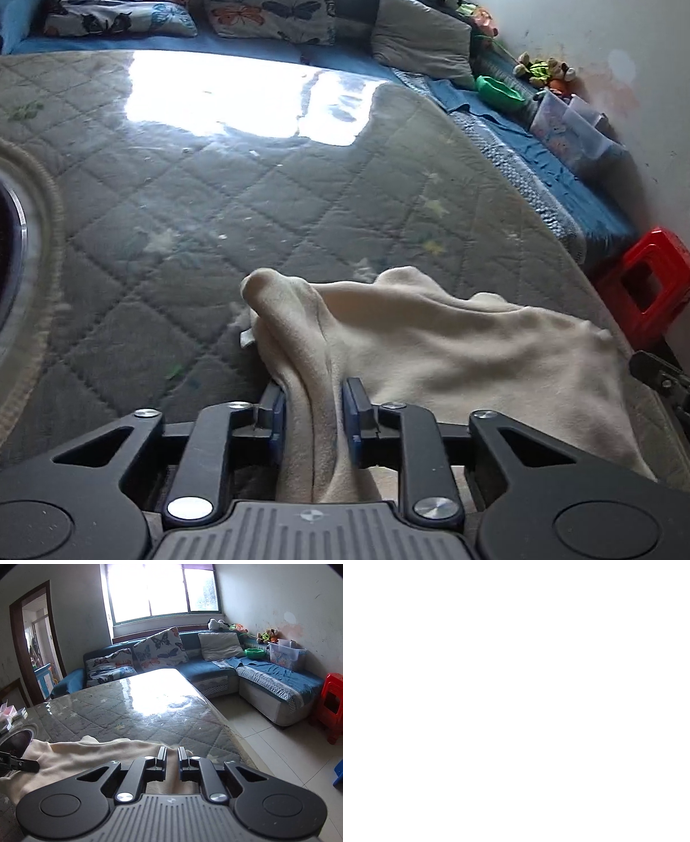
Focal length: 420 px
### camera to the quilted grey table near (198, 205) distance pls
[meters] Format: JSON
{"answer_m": 0.269}

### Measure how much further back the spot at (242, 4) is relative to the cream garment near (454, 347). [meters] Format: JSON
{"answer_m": 1.250}

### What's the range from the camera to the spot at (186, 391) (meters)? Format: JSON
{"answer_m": 0.178}

